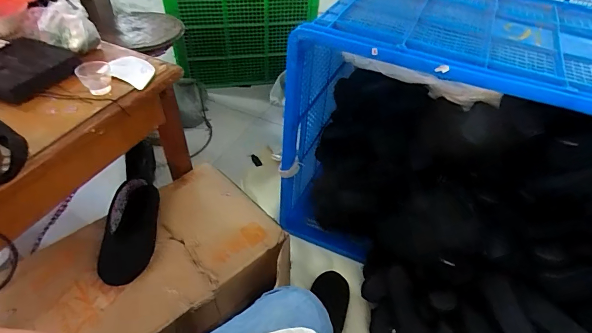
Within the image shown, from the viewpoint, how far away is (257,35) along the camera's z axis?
155.1 centimetres

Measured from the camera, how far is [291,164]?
965 millimetres

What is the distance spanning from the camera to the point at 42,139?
0.596 meters

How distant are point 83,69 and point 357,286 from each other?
83.9 centimetres

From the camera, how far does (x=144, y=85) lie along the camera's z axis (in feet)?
2.358

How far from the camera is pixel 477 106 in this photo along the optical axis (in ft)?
3.209

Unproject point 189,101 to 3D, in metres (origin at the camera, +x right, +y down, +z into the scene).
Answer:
(-0.420, -0.254, 1.447)

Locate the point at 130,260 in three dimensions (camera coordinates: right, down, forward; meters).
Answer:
(-0.326, 0.184, 0.716)

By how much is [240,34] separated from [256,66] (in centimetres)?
16.0

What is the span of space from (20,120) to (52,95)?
6.7 cm

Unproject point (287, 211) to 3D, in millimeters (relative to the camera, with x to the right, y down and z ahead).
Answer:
(-28, 143, 1160)

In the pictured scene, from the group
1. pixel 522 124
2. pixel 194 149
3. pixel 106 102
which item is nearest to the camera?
pixel 106 102

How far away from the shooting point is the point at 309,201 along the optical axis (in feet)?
3.785

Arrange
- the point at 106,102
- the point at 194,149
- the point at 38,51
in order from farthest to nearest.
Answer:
the point at 194,149
the point at 38,51
the point at 106,102

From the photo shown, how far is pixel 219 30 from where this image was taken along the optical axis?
151.3cm

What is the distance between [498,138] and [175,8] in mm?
1207

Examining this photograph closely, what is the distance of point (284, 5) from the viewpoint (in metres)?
1.462

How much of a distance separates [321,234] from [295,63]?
571mm

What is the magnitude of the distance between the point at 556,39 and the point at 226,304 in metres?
0.889

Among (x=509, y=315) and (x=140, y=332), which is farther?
(x=509, y=315)

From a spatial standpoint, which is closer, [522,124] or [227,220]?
[227,220]

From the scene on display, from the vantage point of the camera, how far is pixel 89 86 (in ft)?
2.183
